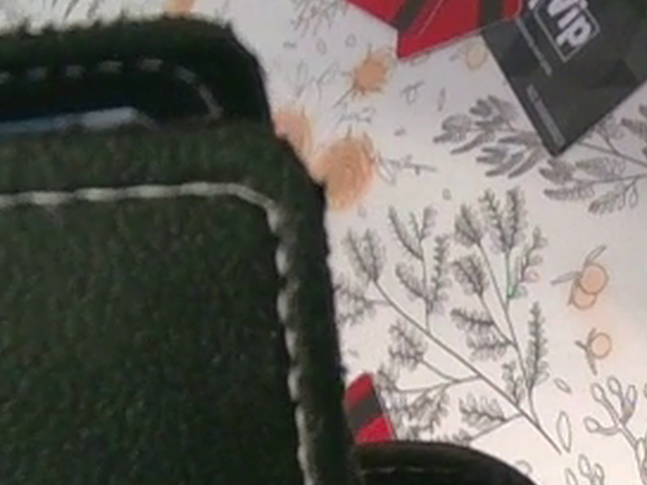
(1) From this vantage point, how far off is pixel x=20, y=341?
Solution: ~7.0 cm
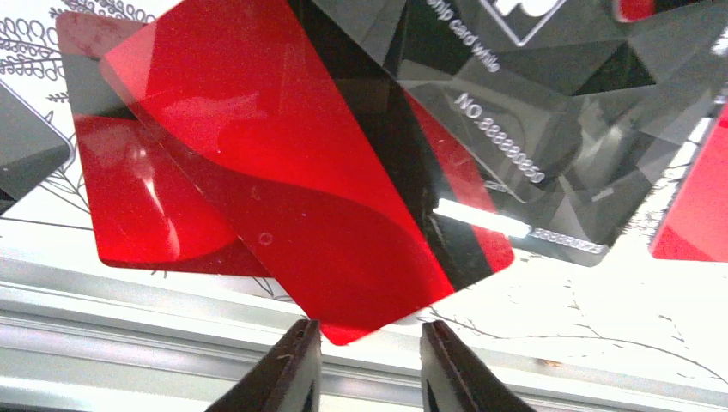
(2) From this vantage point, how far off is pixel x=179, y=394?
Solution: ~11.4 cm
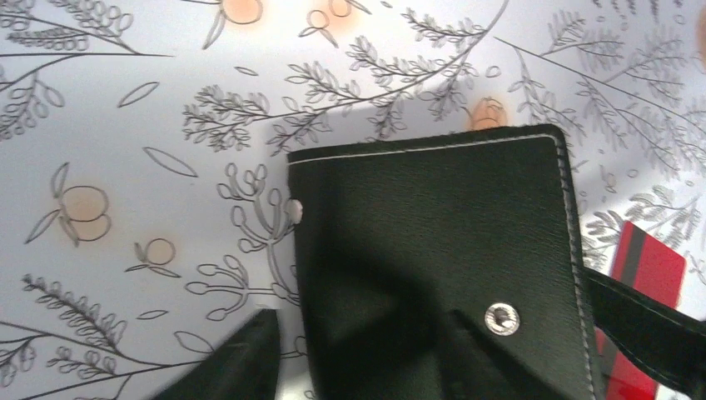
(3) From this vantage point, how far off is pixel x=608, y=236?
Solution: ~15.9 cm
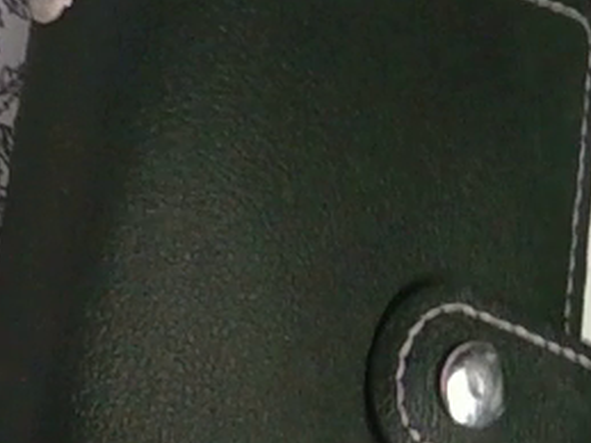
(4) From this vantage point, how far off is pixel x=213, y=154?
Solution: ~10.3 cm
